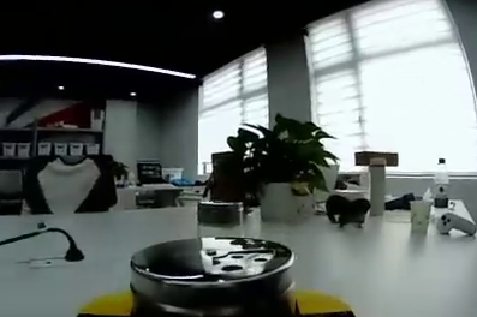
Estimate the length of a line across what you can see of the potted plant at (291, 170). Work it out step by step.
Physical size: about 34.7 cm
Endpoints: (274, 121), (308, 215)
Size in the image = sqrt((308 - 274)^2 + (215 - 121)^2) = 100 px
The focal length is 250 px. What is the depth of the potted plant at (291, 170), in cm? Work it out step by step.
Depth = focal length * physical size / size in the image = 250 * 34.7 / 100 = 86.8 cm
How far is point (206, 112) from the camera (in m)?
4.141
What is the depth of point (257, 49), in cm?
308.8
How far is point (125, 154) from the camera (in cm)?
477.8
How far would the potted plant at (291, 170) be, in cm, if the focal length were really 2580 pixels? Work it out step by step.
Depth = focal length * physical size / size in the image = 2580 * 34.7 / 100 = 895.3 cm
